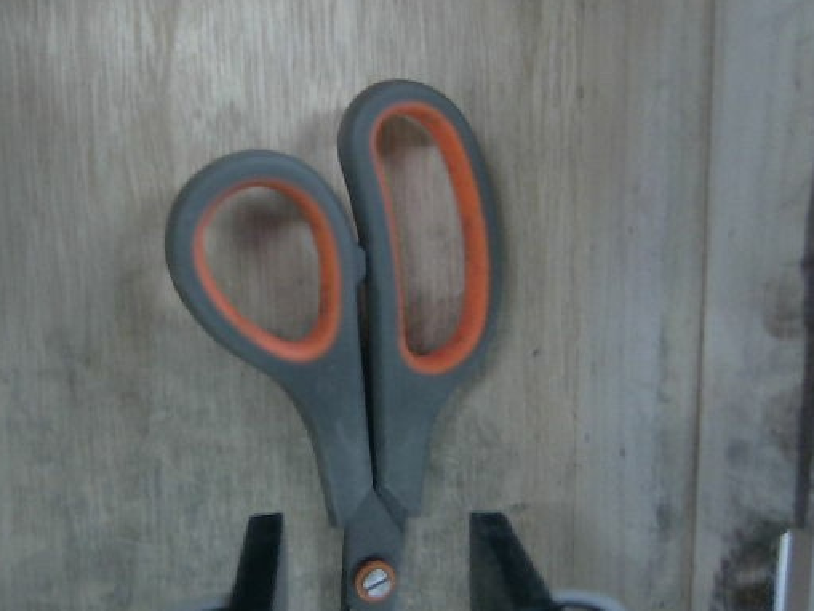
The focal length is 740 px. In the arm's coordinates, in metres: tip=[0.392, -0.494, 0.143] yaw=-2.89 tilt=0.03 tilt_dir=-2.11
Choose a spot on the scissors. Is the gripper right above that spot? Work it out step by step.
Scissors: pixel (370, 394)
Spot straight below the gripper: (368, 516)
Gap right in the image ~ 0.002 m
Gap up in the image ~ 0.031 m
Image right, in the arm's axes = (cos(yaw), sin(yaw)) = (cos(-2.89), sin(-2.89)) = (-0.969, -0.249)
Image up, in the arm's axes = (-sin(yaw), cos(yaw)) = (0.249, -0.969)
Move = gap right * image right + gap up * image up = 0.002 * (-0.969, -0.249) + 0.031 * (0.249, -0.969) = (0.006, -0.031) m
New position = tip + move = (0.392, -0.494) + (0.006, -0.031) = (0.398, -0.525) m
Length of the move = sqrt(0.006**2 + (-0.031)**2) = 0.032 m
Lined up (within 0.02 m)? 0.032 >= 0.02, so no
